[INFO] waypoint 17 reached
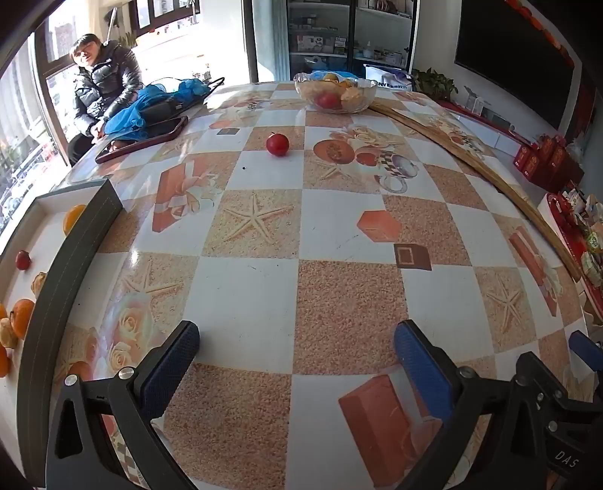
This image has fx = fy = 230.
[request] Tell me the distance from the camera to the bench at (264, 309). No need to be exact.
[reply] 12 centimetres
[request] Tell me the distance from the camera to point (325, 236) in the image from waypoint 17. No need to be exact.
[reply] 15 centimetres
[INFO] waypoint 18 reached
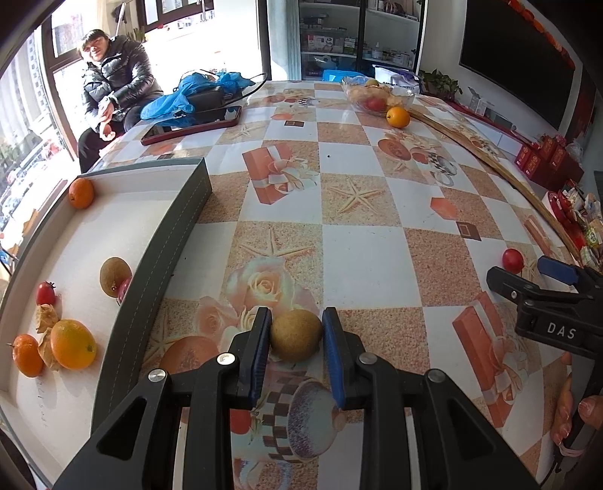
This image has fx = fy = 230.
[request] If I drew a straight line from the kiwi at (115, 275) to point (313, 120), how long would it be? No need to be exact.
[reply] 30 centimetres
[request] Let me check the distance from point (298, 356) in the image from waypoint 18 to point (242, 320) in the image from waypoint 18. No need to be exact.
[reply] 4 centimetres
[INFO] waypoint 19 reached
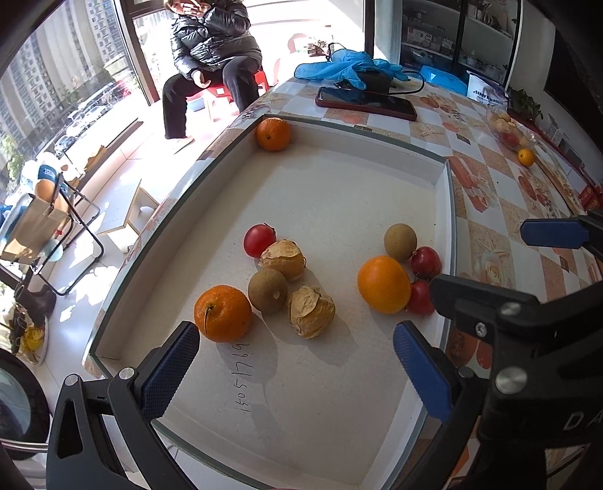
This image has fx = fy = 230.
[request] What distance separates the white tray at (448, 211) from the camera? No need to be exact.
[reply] 15 centimetres
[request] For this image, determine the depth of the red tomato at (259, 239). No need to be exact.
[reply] 16 centimetres
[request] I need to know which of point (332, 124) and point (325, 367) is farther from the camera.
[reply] Point (332, 124)
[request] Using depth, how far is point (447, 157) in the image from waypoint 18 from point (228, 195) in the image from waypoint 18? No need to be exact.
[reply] 28 centimetres
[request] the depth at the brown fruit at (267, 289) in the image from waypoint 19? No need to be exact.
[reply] 14 centimetres
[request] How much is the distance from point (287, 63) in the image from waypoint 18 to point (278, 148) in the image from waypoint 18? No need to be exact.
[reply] 137 centimetres
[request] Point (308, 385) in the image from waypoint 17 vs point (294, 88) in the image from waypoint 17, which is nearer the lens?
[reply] Point (308, 385) in the image from waypoint 17
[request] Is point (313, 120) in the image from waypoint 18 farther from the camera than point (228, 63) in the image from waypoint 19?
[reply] No
